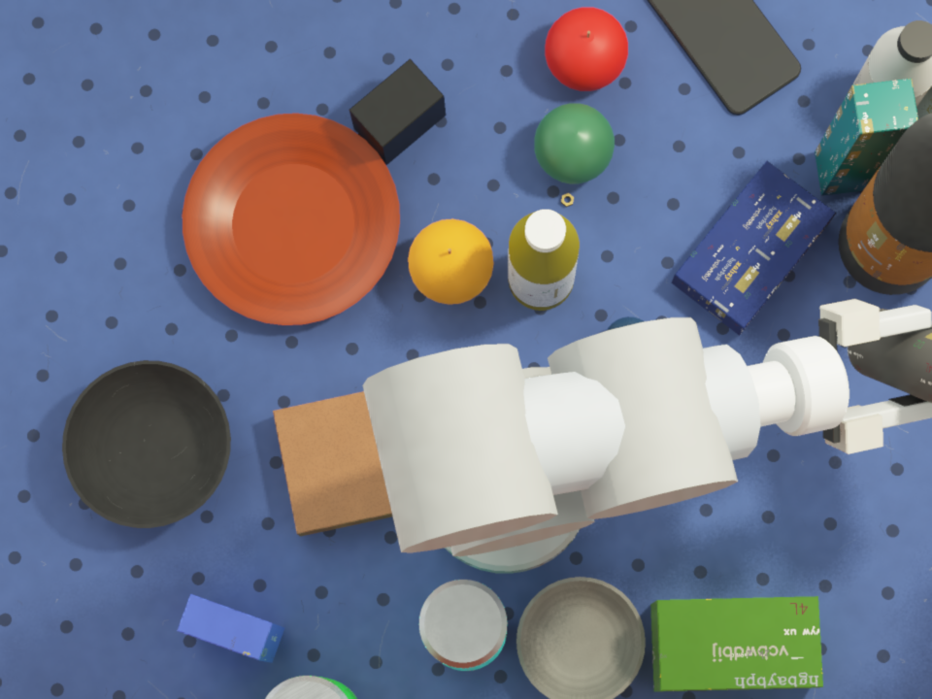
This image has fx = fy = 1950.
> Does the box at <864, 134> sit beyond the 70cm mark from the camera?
yep
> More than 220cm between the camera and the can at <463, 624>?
nope
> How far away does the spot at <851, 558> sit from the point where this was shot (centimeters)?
158
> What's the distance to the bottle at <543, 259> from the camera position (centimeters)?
149
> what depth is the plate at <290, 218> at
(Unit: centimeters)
164
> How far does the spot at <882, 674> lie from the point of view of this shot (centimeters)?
157
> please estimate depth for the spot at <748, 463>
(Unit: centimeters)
160
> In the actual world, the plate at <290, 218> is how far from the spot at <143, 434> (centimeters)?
22
